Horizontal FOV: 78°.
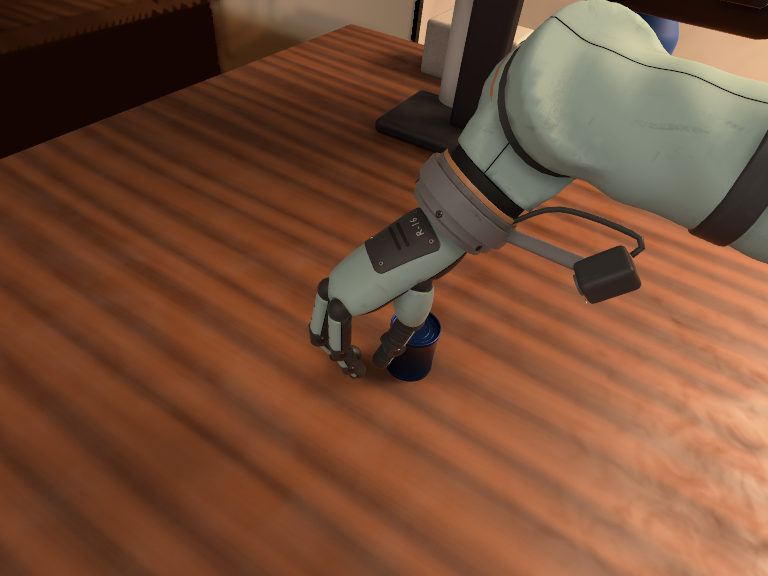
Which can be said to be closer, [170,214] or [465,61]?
[170,214]

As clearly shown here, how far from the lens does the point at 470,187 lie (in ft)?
0.801

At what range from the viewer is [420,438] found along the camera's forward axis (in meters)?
0.388

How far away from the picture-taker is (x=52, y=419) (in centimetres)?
37.1

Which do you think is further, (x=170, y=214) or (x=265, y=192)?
(x=265, y=192)

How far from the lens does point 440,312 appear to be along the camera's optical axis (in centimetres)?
49.1

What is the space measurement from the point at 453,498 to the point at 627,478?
0.145 metres

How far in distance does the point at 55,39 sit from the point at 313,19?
726mm

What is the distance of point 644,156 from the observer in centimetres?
20.9

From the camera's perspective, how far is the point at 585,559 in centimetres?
33.4

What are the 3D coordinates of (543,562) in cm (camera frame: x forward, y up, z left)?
(33.0, -19.0, -11.1)

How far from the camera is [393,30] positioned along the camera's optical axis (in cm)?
173.9

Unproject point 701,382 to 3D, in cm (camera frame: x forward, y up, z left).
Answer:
(45.7, -9.1, -30.5)

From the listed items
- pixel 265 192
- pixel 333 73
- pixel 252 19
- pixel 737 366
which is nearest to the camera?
pixel 737 366

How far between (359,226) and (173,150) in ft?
0.985

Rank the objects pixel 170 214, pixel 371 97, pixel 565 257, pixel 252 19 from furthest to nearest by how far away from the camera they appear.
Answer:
pixel 252 19 > pixel 371 97 > pixel 170 214 > pixel 565 257

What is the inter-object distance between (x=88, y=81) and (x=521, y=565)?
1020mm

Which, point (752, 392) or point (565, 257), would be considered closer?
point (565, 257)

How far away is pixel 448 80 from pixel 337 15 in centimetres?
84.7

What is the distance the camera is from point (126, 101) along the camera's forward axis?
0.960 m

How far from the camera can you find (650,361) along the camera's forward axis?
1.541 feet

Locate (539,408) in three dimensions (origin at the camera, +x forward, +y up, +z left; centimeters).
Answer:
(41.9, -10.6, -13.7)

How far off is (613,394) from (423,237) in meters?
0.283
